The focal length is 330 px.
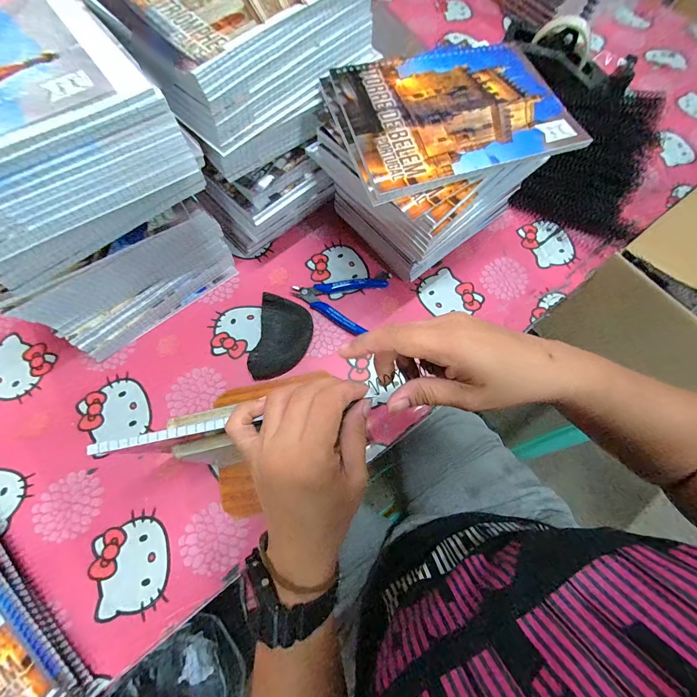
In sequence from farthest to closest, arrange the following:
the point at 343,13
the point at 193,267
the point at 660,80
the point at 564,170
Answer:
the point at 660,80, the point at 564,170, the point at 193,267, the point at 343,13

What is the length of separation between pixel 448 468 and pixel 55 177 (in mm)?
510

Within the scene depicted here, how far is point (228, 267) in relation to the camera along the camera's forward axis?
43.5 cm

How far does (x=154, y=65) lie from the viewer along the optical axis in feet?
0.845

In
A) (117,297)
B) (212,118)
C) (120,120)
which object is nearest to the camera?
(120,120)

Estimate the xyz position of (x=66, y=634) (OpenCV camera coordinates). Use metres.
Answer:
(-0.255, 0.259, 0.299)

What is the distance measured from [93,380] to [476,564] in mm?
439

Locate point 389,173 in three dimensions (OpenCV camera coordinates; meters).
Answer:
(0.035, -0.147, 0.277)

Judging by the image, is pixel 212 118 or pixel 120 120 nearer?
pixel 120 120

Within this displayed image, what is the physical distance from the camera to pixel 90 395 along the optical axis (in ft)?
1.243

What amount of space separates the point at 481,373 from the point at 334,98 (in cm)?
28.5

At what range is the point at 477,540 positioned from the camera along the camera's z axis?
315 millimetres

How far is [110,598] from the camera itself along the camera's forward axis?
0.314m

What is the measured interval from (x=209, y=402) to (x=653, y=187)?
71.5cm

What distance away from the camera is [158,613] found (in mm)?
310

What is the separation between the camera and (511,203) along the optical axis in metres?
0.496

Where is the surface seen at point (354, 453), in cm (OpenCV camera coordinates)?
(0.4, 7.0, 22.1)

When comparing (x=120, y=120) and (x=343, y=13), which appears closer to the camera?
(x=120, y=120)

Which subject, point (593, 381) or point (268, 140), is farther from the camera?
point (268, 140)

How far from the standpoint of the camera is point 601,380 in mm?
215

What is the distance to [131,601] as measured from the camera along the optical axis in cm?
31.2

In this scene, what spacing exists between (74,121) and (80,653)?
0.435 m

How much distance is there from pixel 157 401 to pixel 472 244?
1.508 ft
